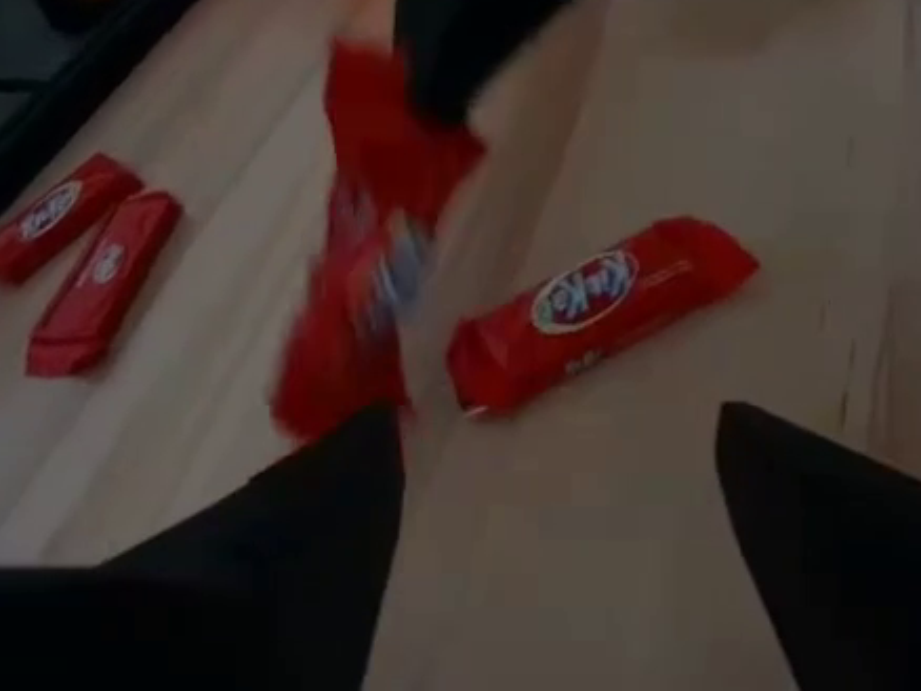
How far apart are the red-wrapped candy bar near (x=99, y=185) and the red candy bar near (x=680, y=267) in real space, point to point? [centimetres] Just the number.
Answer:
26.2
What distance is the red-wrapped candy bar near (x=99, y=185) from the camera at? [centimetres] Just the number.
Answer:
30.5
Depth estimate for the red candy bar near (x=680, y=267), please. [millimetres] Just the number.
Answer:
200
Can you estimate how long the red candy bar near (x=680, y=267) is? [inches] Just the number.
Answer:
3.7
